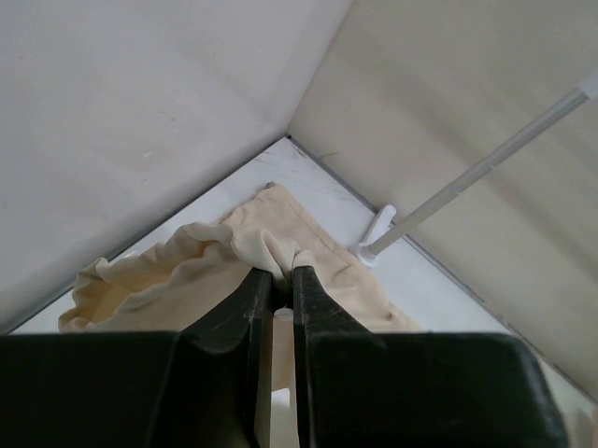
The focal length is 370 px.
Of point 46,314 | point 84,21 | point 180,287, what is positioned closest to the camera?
point 180,287

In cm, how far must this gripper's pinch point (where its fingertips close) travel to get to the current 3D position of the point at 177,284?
5.2

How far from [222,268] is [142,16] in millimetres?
233

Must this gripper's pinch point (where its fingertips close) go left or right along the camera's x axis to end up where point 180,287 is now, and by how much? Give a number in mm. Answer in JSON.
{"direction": "left", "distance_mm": 48}

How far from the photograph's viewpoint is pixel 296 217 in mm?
718

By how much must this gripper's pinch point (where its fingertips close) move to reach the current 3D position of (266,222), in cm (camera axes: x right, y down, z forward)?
(-5.9, -2.9, 53.2)

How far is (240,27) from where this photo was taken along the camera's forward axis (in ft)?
1.322

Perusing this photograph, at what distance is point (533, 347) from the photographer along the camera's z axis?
34.60 inches

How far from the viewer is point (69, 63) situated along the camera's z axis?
0.830 feet

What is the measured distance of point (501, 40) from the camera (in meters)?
0.592

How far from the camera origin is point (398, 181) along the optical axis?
2.680ft

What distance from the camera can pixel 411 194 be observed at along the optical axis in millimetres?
820

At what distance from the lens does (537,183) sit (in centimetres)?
68.8

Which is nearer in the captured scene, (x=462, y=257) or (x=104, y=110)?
(x=104, y=110)

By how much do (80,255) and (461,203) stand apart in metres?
0.704

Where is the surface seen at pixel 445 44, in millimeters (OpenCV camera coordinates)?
(250, -322, 630)

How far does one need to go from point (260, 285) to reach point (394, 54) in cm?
68.5

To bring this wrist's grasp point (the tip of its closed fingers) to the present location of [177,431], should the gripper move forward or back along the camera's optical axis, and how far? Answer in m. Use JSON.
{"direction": "back", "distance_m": 0.110}

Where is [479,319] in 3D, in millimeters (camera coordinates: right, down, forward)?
(404, 205, 823)

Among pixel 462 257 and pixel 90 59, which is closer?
pixel 90 59

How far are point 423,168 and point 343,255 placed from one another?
0.861 feet

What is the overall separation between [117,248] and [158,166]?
0.156 metres

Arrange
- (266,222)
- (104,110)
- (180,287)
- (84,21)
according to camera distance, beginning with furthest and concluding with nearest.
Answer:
(266,222) > (104,110) > (84,21) > (180,287)

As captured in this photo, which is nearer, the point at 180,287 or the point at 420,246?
the point at 180,287

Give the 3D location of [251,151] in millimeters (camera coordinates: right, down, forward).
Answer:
(-105, -164, 771)

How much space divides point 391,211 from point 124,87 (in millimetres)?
646

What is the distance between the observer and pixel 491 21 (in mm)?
584
